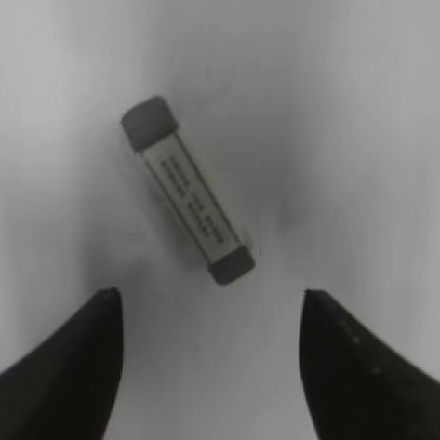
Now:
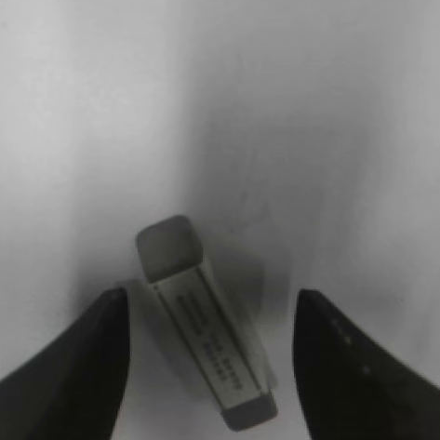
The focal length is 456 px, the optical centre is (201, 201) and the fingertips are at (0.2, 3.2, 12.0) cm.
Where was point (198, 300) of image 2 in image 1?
[179, 164]
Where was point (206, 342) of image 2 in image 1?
[190, 202]
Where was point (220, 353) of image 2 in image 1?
[203, 212]
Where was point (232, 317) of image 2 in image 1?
[209, 179]
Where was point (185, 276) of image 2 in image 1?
[166, 143]
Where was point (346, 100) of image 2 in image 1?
out of view
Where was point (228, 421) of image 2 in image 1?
[215, 277]
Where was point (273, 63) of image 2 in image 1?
out of view
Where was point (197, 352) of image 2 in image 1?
[183, 212]
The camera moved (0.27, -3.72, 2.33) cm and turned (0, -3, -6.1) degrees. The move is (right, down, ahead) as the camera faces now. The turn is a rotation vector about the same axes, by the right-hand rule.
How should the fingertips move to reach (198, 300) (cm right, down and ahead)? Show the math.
Match in image 1: (179, 164)
Lens distortion: small
Without the rotation = (179, 164) rotated by (0, 3, 6.1) degrees = (207, 163)
Shift in y = 163 - 300 = -137 px
Pixels from centre = 163 - 201 = -38 px
Depth = (focal length * move down - pixels from centre * move ahead) / shift = (456 * (-3.72) - (-38) * 2.33) / (-137) = (-1696.32 - (-88.54)) / (-137) = -1607.78 / (-137) = 11.7 cm
Right of the camera = (x - centre x) * depth / focal length = (198 - 201) * 11.7 / 456 = -0.1 cm
Down from the camera = (y - centre y) * depth / focal length = (300 - 201) * 11.7 / 456 = 2.5 cm
From the fingertips = (right, down, depth) - fingertips = (-0.1, 2.5, 11.7) - (0.2, 3.2, 12.0) = (-0.3, -0.7, -0.3) cm
Between the fingers? yes
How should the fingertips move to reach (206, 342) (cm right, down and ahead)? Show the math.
Match in image 1: (190, 202)
Lens distortion: small
Without the rotation = (190, 202) rotated by (0, 3, 6.1) degrees = (214, 202)
Shift in y = 202 - 342 = -140 px
Pixels from centre = 202 - 201 = 1 px
Depth = (focal length * move down - pixels from centre * move ahead) / shift = (456 * (-3.72) - 1 * 2.33) / (-140) = (-1696.32 - 2.33) / (-140) = -1698.65 / (-140) = 12.1 cm
Right of the camera = (x - centre x) * depth / focal length = (206 - 201) * 12.1 / 456 = 0.1 cm
Down from the camera = (y - centre y) * depth / focal length = (342 - 201) * 12.1 / 456 = 3.7 cm
From the fingertips = (right, down, depth) - fingertips = (0.1, 3.7, 12.1) - (0.2, 3.2, 12.0) = (-0.1, 0.5, 0.1) cm
Between the fingers? yes
